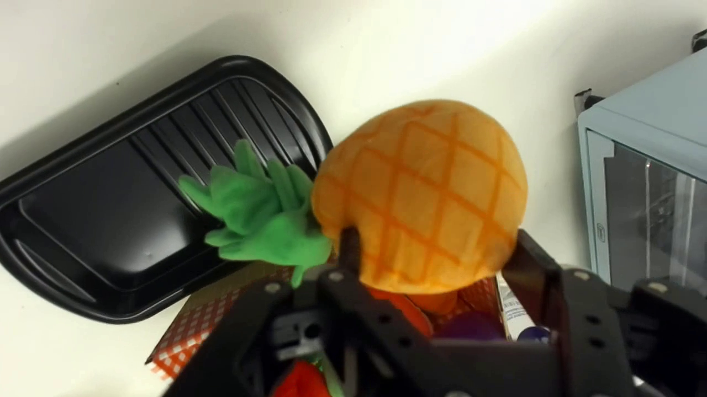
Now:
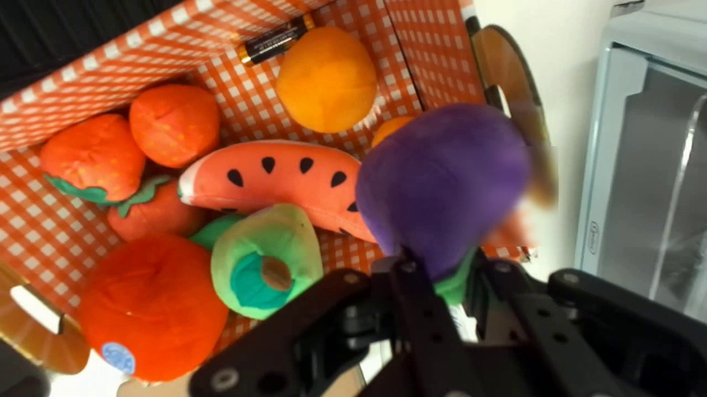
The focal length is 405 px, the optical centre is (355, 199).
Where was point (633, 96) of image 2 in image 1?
[608, 157]
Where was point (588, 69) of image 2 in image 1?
[568, 132]
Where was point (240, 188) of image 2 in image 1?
hidden
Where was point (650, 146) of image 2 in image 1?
[625, 182]
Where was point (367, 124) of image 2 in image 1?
hidden
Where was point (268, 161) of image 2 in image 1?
hidden
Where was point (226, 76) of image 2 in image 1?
hidden
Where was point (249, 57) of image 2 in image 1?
hidden
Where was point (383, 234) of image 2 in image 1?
moved
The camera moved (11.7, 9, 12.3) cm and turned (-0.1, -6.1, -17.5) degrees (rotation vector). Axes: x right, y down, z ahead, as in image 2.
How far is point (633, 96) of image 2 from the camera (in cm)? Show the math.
Match in image 1: (608, 157)
Lens distortion: small
With the camera's turn undone = (608, 157) rotated by (0.1, 6.1, 17.5) degrees = (673, 244)
Shift in y = 244 - 96 = 148 px
Pixels from centre = 244 - 199 = 45 px
Depth = (focal length * move down - pixels from centre * move ahead) / shift = (405 * 9 - 45 * 12.3) / 148 = (3645 - 553.5) / 148 = 3091.5 / 148 = 20.9 cm
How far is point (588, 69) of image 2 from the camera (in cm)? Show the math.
Match in image 1: (568, 132)
Lens distortion: small
With the camera's turn undone = (568, 132) rotated by (0.1, 6.1, 17.5) degrees = (637, 205)
Shift in y = 205 - 69 = 136 px
Pixels from centre = 205 - 199 = 6 px
Depth = (focal length * move down - pixels from centre * move ahead) / shift = (405 * 9 - 6 * 12.3) / 136 = (3645 - 73.8) / 136 = 3571.2 / 136 = 26.3 cm
